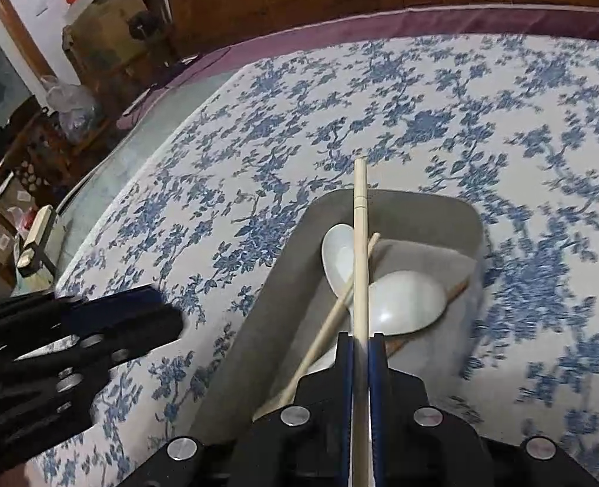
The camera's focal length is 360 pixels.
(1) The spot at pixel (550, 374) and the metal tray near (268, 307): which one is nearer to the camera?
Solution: the spot at pixel (550, 374)
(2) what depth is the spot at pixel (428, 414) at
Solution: 2.9 inches
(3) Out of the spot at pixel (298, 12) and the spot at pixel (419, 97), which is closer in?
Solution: the spot at pixel (419, 97)
